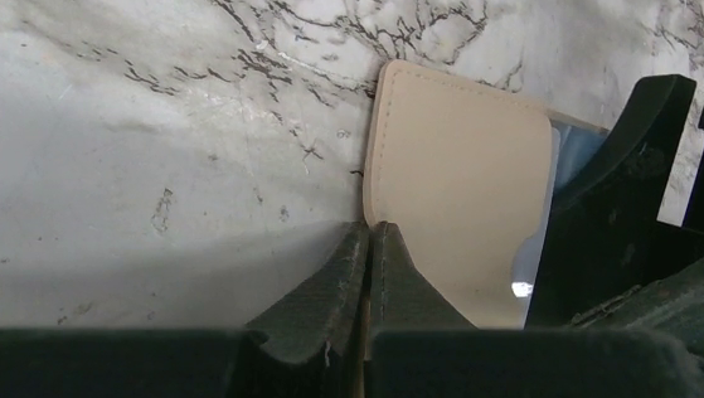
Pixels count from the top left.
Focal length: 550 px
Q: Let me know the depth of the spot at (268, 96). Measure in centimetres. Use a full sentence.
A: The range from the camera to the spot at (268, 96) is 13.4 centimetres.
Q: distance from camera to the spot at (244, 20) in centimetres? Use a full sentence.
A: As far as I can tell, the spot at (244, 20) is 12.7 centimetres from the camera.
Q: distance from camera to the spot at (272, 214) in centimetres? Use a full sentence.
A: Looking through the camera, the spot at (272, 214) is about 13.9 centimetres away.
Q: Give the depth of the spot at (459, 221) relative to the camera. Measure in centimetres. Use a full sentence.
A: The range from the camera to the spot at (459, 221) is 16.6 centimetres.
